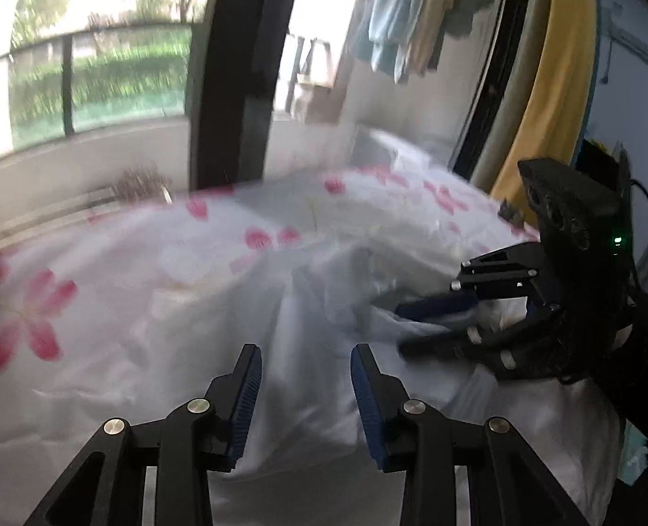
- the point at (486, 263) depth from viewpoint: 19.6 cm
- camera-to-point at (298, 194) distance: 37.4 cm
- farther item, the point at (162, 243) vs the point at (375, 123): the point at (375, 123)
